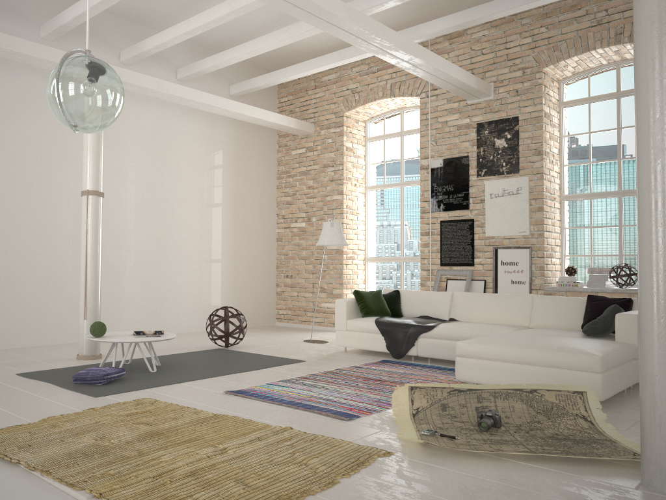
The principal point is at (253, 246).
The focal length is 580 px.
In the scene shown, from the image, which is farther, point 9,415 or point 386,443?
point 9,415

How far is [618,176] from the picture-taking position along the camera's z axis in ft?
25.0

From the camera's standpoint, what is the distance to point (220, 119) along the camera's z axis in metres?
10.0

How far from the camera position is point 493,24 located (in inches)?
322

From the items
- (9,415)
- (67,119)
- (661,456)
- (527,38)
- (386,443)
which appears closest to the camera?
(661,456)

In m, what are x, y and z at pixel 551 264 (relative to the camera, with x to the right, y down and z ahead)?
(4.02, 0.24, 7.80)

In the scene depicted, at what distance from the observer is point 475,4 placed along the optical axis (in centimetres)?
815

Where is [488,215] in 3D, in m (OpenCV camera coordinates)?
(3.29, -0.44, 8.10)

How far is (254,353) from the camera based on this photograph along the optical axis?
707 centimetres

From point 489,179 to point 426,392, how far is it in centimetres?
491

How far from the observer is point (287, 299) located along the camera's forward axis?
10726 mm

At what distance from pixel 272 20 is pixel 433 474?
24.2 ft

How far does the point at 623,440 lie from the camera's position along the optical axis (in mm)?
3543

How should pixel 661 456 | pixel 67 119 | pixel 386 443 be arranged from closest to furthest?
pixel 661 456
pixel 386 443
pixel 67 119

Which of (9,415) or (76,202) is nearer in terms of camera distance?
(9,415)

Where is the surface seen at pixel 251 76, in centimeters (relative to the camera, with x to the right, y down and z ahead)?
(-3, -311, 1060)

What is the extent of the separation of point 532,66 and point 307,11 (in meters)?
3.94

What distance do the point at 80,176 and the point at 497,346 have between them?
19.1 ft

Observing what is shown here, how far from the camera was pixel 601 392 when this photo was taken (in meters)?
4.29

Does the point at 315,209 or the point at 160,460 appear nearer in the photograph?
the point at 160,460

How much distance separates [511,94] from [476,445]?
607 cm

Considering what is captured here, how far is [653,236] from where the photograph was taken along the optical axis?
276cm

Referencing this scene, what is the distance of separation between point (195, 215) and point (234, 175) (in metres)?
1.17
